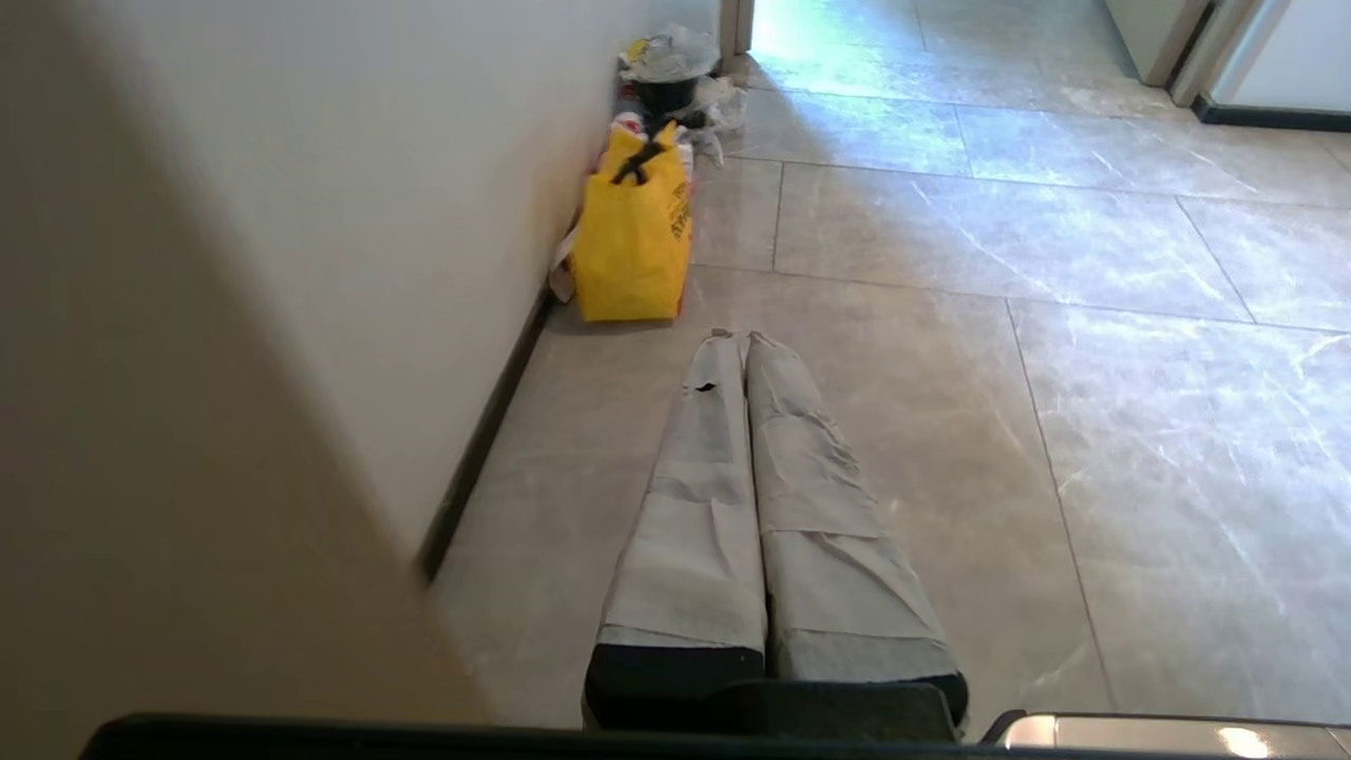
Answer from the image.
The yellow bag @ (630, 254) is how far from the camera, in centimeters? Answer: Looks like 101.9 centimeters.
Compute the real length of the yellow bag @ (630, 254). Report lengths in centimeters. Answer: Around 30.2 centimeters long.
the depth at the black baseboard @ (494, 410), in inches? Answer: Estimated at 38.3 inches.
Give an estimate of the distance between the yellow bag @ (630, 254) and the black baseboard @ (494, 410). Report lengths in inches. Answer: 11.9 inches
